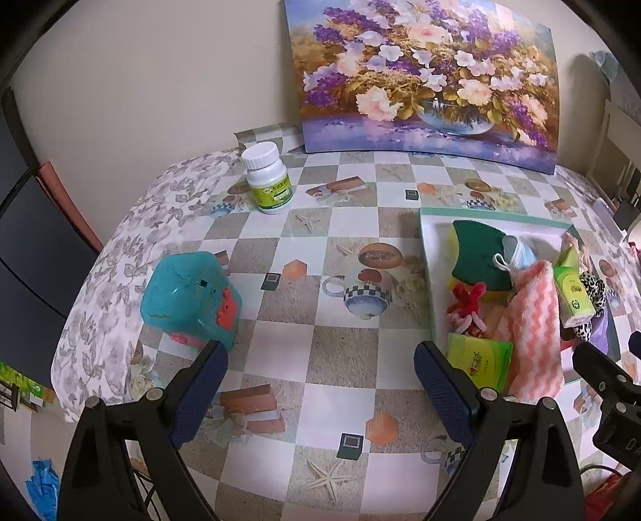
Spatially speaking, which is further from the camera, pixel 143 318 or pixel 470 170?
pixel 470 170

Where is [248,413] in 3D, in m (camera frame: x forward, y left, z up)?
(0.207, 0.069, -0.135)

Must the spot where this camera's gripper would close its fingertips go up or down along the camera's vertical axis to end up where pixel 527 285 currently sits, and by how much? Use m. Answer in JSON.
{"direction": "up", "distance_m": 0.026}

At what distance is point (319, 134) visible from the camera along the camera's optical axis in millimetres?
435

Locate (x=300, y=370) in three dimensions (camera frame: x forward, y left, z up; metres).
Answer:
(0.228, 0.019, -0.093)

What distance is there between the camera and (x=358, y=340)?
236 mm

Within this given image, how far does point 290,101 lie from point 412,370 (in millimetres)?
581

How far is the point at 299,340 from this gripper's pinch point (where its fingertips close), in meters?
0.122

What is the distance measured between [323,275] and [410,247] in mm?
115

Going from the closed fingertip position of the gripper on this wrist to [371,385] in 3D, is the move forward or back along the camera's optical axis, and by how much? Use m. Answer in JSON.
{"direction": "forward", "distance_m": 0.078}

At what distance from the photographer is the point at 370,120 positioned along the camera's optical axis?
398 mm

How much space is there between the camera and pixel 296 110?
1.592 feet

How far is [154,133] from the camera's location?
541 mm

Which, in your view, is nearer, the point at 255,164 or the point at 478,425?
the point at 478,425

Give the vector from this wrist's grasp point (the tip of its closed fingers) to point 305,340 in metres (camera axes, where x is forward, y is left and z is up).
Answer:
(0.115, 0.014, -0.031)

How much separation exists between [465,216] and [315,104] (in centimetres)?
34.4

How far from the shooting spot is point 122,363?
253 mm

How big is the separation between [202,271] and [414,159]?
40.9 centimetres

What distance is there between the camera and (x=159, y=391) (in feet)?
0.220

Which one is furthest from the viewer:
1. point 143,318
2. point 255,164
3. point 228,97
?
point 228,97

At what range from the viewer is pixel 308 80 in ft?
1.192

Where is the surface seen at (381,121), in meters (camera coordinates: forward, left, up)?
(0.395, -0.120, 0.296)

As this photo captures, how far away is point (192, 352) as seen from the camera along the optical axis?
0.834 ft

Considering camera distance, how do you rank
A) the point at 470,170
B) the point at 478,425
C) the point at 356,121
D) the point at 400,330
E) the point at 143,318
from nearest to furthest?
the point at 478,425
the point at 143,318
the point at 400,330
the point at 470,170
the point at 356,121

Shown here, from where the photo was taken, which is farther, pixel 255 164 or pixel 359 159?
pixel 359 159

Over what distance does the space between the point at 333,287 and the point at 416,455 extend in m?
0.198

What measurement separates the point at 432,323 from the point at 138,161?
95.6 centimetres
